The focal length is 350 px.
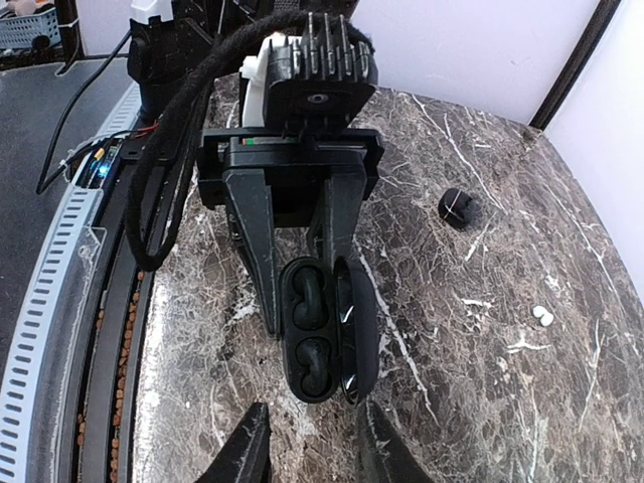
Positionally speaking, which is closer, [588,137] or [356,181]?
[356,181]

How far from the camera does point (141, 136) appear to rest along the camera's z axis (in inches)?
14.64

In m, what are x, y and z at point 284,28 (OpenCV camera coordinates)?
(-0.009, -0.067, 0.094)

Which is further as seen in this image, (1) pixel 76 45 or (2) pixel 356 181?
(1) pixel 76 45

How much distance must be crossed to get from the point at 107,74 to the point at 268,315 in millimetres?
539

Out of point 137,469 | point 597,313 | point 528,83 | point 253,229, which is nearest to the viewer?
point 253,229

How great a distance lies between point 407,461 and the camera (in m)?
0.061

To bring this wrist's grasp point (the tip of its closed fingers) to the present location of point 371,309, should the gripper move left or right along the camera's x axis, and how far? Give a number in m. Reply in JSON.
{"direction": "right", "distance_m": 0.024}

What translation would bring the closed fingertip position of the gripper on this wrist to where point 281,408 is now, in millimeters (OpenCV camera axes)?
(-24, 73, 147)

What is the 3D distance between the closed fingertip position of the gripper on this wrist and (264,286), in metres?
0.071

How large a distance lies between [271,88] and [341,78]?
2.2 centimetres

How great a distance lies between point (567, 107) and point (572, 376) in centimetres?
61.6

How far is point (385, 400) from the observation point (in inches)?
10.09

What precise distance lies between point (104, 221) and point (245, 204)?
0.755 ft

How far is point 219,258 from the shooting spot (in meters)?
0.307

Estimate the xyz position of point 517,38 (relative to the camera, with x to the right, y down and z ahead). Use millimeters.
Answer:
(413, -409, 525)

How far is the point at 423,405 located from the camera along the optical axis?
0.258 meters

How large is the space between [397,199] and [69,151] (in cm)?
41.0

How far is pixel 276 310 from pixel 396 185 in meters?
0.302

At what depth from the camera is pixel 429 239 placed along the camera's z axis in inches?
14.48

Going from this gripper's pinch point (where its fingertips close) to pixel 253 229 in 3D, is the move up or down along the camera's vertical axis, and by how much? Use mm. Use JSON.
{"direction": "up", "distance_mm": 58}

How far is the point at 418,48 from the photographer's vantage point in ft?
1.836

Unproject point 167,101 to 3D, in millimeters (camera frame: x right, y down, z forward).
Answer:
(-175, -171, 369)

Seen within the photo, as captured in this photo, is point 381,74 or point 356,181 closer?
point 356,181

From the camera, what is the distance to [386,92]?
563mm

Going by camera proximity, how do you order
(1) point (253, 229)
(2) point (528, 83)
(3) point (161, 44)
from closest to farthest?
(1) point (253, 229) < (3) point (161, 44) < (2) point (528, 83)

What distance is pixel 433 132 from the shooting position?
0.510m
